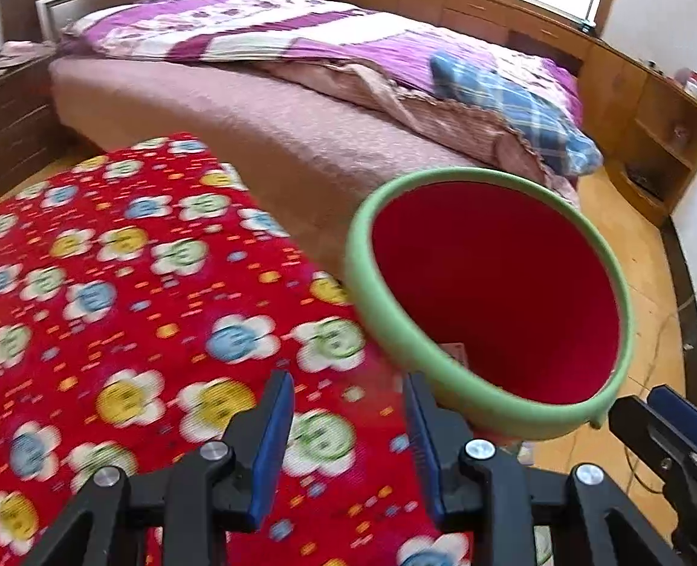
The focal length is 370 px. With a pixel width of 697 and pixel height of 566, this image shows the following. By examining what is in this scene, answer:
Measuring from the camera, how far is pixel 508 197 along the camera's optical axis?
33.1cm

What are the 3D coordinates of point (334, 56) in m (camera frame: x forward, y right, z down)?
(0.717, -0.032, -0.504)

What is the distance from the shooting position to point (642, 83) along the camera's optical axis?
60.16 inches

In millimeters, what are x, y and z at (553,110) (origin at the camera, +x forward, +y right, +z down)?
(661, 447, -379)

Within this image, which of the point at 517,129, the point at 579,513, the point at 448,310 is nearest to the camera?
the point at 579,513

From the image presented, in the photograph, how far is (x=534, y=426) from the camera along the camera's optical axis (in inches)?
6.96

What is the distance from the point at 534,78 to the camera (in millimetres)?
1131

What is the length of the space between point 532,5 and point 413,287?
3.07m

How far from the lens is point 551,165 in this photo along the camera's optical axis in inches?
20.85

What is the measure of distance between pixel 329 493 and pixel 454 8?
305.8cm

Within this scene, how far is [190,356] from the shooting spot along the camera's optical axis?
0.631ft

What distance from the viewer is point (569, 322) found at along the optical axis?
31.9cm

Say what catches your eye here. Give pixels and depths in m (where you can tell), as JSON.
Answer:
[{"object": "nightstand", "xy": [13, 122]}, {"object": "purple quilt", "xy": [297, 43], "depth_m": 0.770}, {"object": "red flower-patterned blanket", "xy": [86, 339], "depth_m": 0.189}]

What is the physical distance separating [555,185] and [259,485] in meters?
0.63

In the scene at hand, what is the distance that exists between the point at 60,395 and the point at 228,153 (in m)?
0.65

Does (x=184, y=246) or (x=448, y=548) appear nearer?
(x=448, y=548)

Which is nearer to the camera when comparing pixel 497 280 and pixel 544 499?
pixel 544 499

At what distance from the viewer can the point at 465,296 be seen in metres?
0.42
